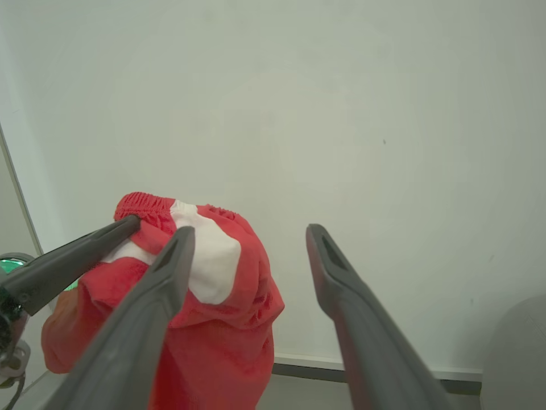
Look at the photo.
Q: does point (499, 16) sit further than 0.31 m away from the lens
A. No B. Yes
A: B.
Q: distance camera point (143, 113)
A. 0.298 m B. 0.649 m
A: B.
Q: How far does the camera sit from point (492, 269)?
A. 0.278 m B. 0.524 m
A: B.
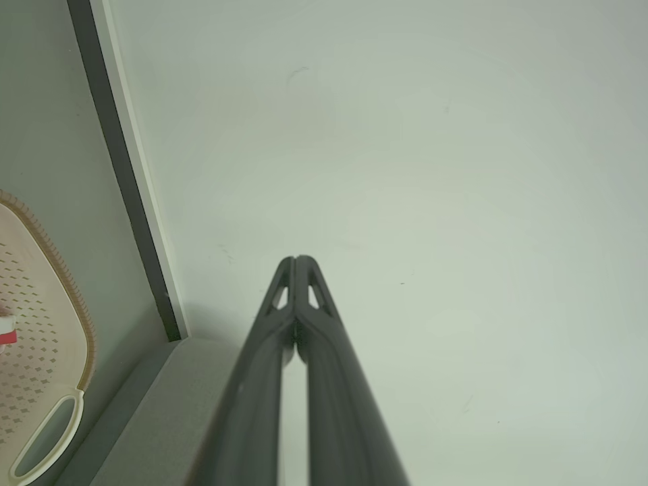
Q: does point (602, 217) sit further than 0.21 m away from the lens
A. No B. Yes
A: B.
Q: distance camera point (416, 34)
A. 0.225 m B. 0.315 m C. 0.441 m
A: B.
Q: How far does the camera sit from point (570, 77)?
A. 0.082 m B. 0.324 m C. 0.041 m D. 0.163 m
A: B.
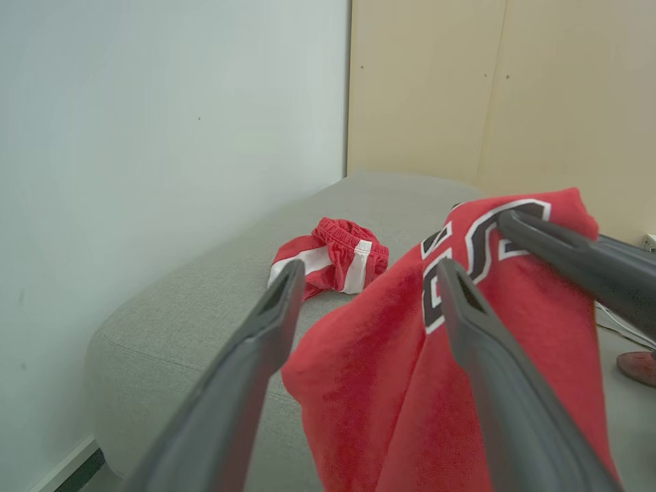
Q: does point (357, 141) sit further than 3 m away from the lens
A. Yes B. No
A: B.
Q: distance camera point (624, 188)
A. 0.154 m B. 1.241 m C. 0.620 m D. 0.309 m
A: B.
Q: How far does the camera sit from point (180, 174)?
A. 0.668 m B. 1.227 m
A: A.
